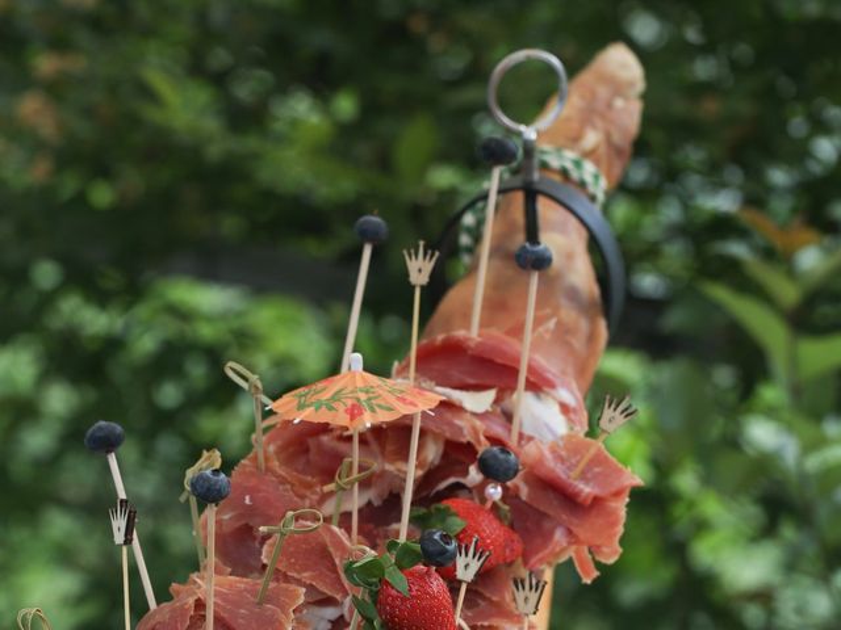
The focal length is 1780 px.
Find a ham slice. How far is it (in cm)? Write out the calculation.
Pixel: (567, 462)
Endpoints: (522, 452), (641, 484)
Size in pixels = √((641 − 522)² + (484 − 452)²) = 123 px
Actual size ≈ 6.4 cm
Depth = focal length × actual size / size in pixels = 1780 × 6.4 / 123 = 92.6 cm
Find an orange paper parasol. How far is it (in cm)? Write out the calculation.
Pixel: (354, 407)
Endpoints: (277, 414), (442, 398)
Size in pixels = √((442 − 277)² + (414 − 398)²) = 166 px
Actual size ≈ 7.6 cm
Depth = focal length × actual size / size in pixels = 1780 × 7.6 / 166 = 81.5 cm
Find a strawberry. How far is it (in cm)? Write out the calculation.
Pixel: (486, 534)
Endpoints: (443, 500), (513, 561)
Size in pixels = √((513 − 443)² + (561 − 500)²) = 93 px
Actual size ≈ 4.5 cm
Depth = focal length × actual size / size in pixels = 1780 × 4.5 / 93 = 86.1 cm
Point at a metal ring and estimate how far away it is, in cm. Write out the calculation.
Pixel: (498, 80)
Endpoints: (514, 130), (539, 49)
Size in pixels = √((539 − 514)² + (130 − 49)²) = 85 px
Actual size ≈ 5.0 cm
Depth = focal length × actual size / size in pixels = 1780 × 5.0 / 85 = 104.7 cm
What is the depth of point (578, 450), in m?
0.923
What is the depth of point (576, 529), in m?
0.907
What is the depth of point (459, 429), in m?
0.917
